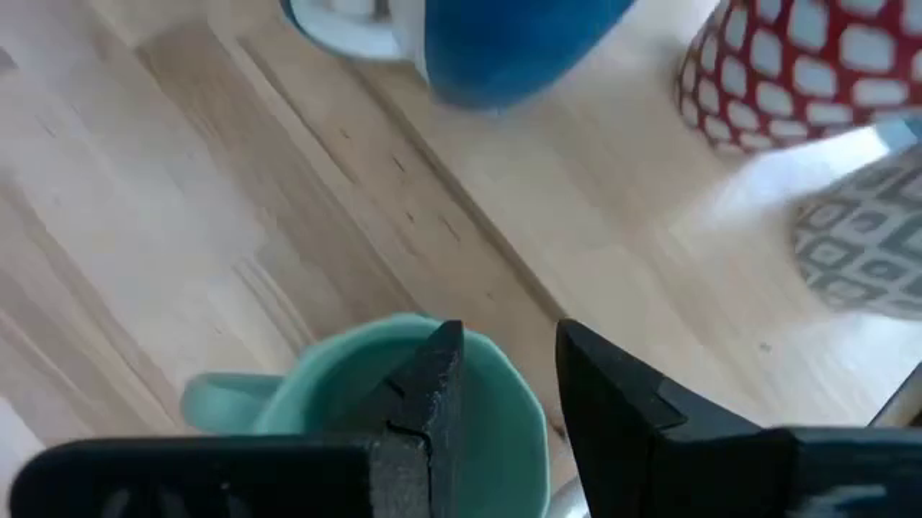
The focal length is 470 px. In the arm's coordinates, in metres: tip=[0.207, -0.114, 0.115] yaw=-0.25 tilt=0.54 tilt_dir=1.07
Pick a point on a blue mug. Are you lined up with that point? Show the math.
Blue mug: at (491, 49)
Going straight down, the gripper lands at: (487, 340)
Gap right in the picture: about -0.002 m
Gap up in the picture: about 0.084 m
Picture right, in the arm's axes = (cos(yaw), sin(yaw)) = (cos(-0.25), sin(-0.25)) = (0.969, -0.247)
Picture up, in the arm's axes = (-sin(yaw), cos(yaw)) = (0.247, 0.969)
Move = gap right * picture right + gap up * picture up = -0.002 * (0.969, -0.247) + 0.084 * (0.247, 0.969) = (0.019, 0.082) m
New position = tip + move = (0.207, -0.114) + (0.019, 0.082) = (0.226, -0.032) m
Length of the move = sqrt(0.019^2 + 0.082^2) = 0.084 m
Lined up (within 0.02 m)? 0.084 >= 0.02, so no
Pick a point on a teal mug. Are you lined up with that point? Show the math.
Teal mug: at (235, 403)
Going straight down, the gripper lands at: (487, 340)
Gap right in the picture: about -0.077 m
Gap up in the picture: about -0.020 m
Picture right, in the arm's axes = (cos(yaw), sin(yaw)) = (cos(-0.25), sin(-0.25)) = (0.969, -0.247)
Picture up, in the arm's axes = (-sin(yaw), cos(yaw)) = (0.247, 0.969)
Move = gap right * picture right + gap up * picture up = -0.077 * (0.969, -0.247) + (-0.020) * (0.247, 0.969) = (-0.080, 0.000) m
New position = tip + move = (0.207, -0.114) + (-0.080, 0.000) = (0.127, -0.114) m
Length of the move = sqrt((-0.080)^2 + 0.000^2) = 0.080 m
Lined up (within 0.02 m)? 0.080 >= 0.02, so no
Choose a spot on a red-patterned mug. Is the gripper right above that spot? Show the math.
Red-patterned mug: at (801, 66)
Going straight down, the gripper lands at: (487, 340)
Gap right in the picture: about 0.105 m
Gap up in the picture: about 0.091 m
Picture right, in the arm's axes = (cos(yaw), sin(yaw)) = (cos(-0.25), sin(-0.25)) = (0.969, -0.247)
Picture up, in the arm's axes = (-sin(yaw), cos(yaw)) = (0.247, 0.969)
Move = gap right * picture right + gap up * picture up = 0.105 * (0.969, -0.247) + 0.091 * (0.247, 0.969) = (0.124, 0.062) m
New position = tip + move = (0.207, -0.114) + (0.124, 0.062) = (0.331, -0.052) m
Length of the move = sqrt(0.124^2 + 0.062^2) = 0.139 m
Lined up (within 0.02 m)? 0.139 >= 0.02, so no
